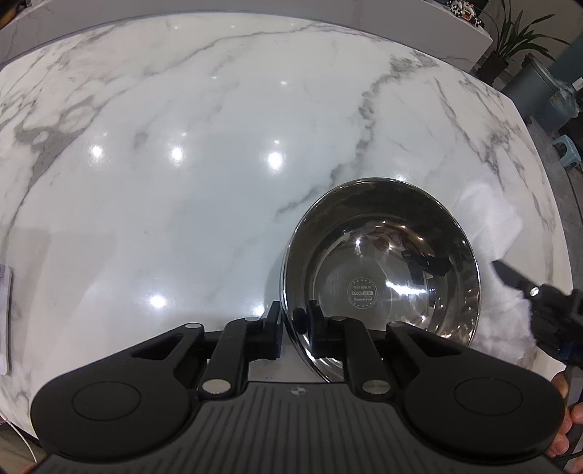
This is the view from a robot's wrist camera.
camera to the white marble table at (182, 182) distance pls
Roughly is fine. I'd estimate 21 cm.
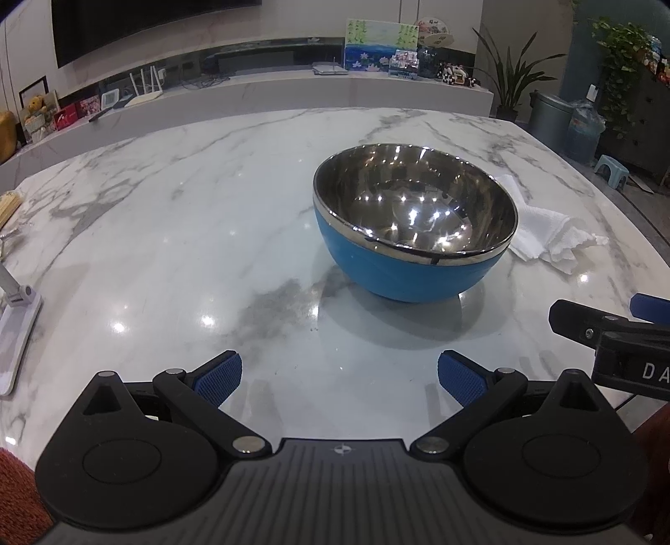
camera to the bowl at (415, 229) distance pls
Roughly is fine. I'd estimate 22 cm.
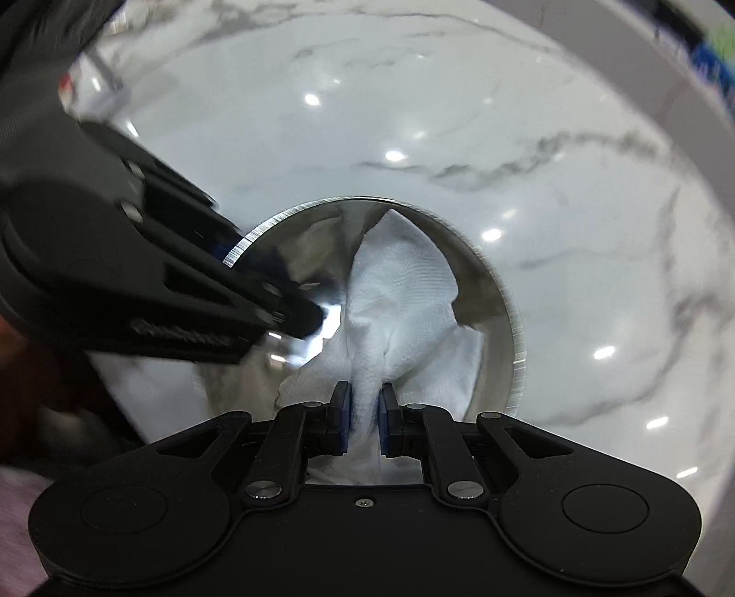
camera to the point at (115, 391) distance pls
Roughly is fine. I'd estimate 19 cm.
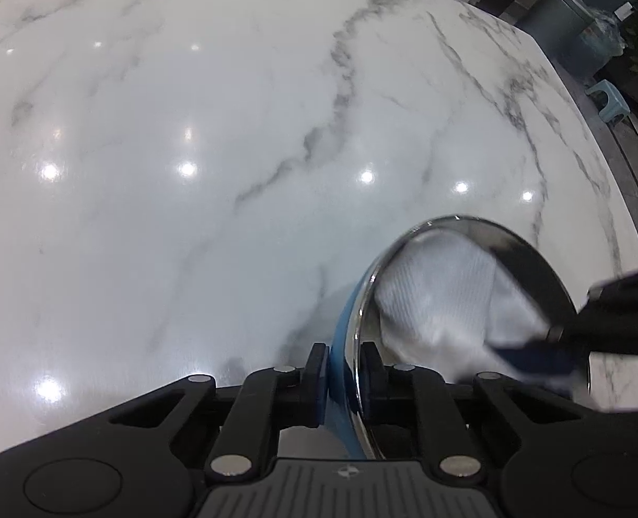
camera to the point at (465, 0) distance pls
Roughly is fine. I'd estimate 134 cm.
